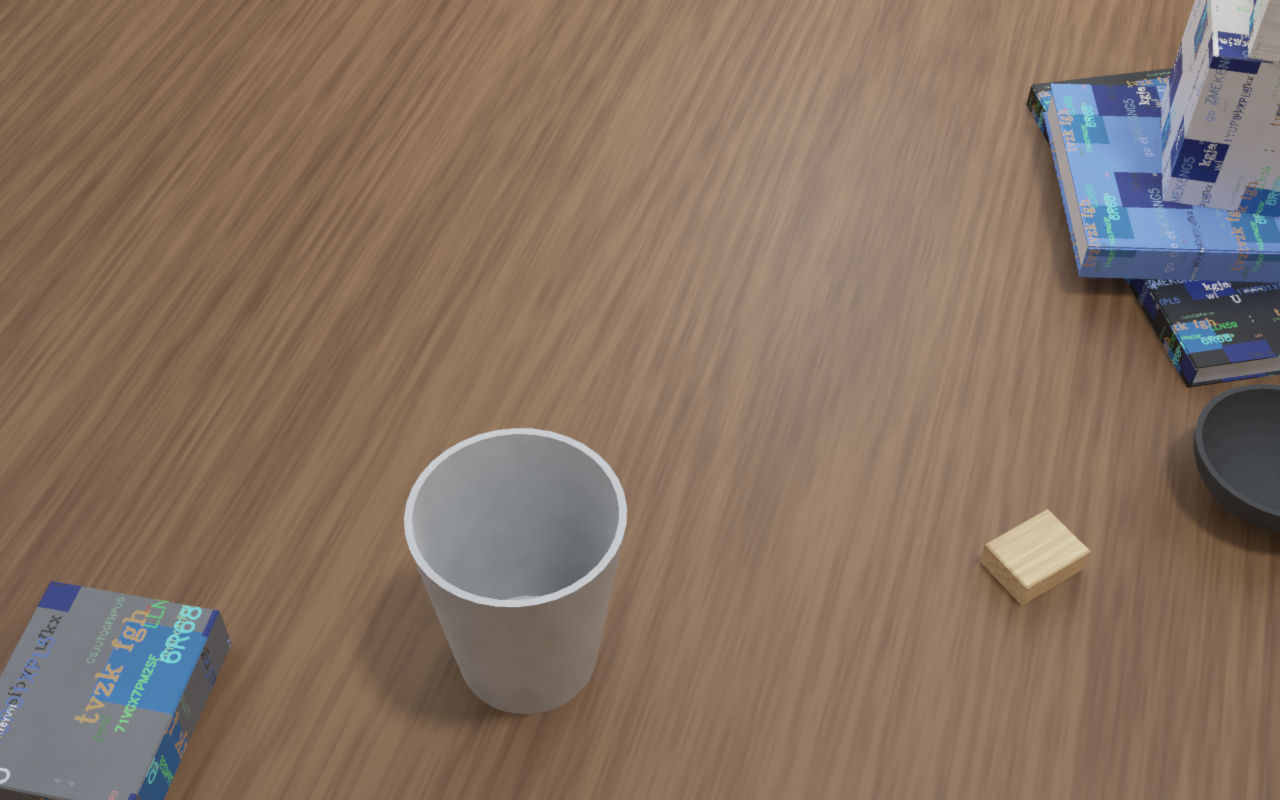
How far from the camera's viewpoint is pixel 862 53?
0.96m

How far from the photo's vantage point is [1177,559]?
0.71m

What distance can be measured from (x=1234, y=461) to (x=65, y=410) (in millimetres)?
576

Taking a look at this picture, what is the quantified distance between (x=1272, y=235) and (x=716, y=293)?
29.2cm

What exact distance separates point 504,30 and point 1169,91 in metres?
0.41

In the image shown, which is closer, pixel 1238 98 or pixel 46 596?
pixel 46 596

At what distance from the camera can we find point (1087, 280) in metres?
0.83

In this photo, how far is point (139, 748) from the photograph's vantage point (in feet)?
2.00

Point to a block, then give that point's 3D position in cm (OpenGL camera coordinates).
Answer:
(1034,556), at (17.8, -7.1, -69.2)

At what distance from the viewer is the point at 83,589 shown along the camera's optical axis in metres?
0.66

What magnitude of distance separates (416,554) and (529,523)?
8.3 centimetres

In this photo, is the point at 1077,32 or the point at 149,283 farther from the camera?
the point at 1077,32

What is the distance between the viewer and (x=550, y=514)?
2.137 ft

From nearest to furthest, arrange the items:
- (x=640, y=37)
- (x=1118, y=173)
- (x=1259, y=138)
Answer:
1. (x=1259, y=138)
2. (x=1118, y=173)
3. (x=640, y=37)

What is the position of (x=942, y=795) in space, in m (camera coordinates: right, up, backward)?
(0.125, -0.163, -0.630)

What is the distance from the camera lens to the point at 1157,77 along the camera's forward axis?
0.92m

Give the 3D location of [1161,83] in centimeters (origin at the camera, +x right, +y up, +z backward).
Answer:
(31.3, 19.0, -91.9)

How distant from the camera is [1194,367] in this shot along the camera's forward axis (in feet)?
2.52
